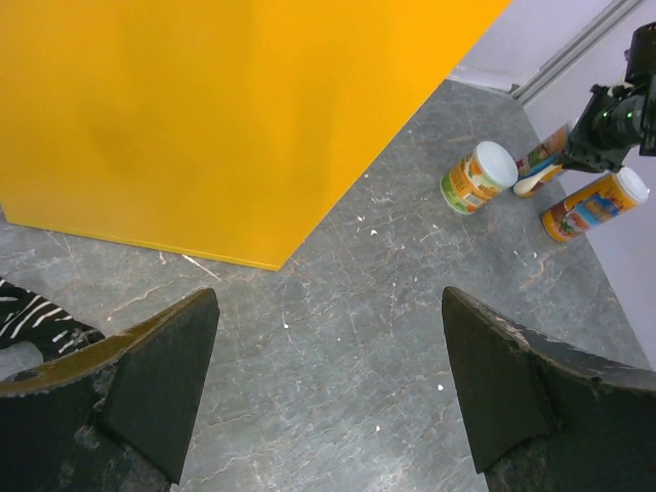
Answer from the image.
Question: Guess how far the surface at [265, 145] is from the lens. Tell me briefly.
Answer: Around 26 cm.

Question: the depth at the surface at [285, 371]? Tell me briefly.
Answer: Roughly 39 cm from the viewpoint.

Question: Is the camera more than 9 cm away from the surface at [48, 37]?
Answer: Yes.

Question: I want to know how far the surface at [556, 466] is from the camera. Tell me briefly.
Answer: 7 cm from the camera.

